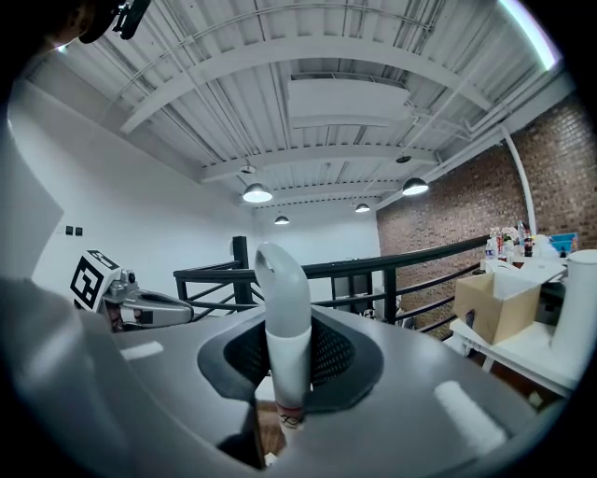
From this vantage point, how far off is point (225, 272) in m? Tell me briefly.
The z-distance from the camera to point (225, 272) is 0.80 meters.
Which is the more distant of point (209, 291) and point (400, 180)? Tell me briefly.
As for point (209, 291) and point (400, 180), the farther away is point (400, 180).
What distance separates point (376, 216) from the camera in m? Tell me briefly.
The depth of point (376, 216) is 5.84 meters.
From where the camera sits, does point (301, 199) lie nearer than point (385, 308)?
Nope.
How far off is point (398, 128) from whoever took this picture in m? Tell me briefly.
The distance from the camera to point (398, 128) is 1.85 meters.
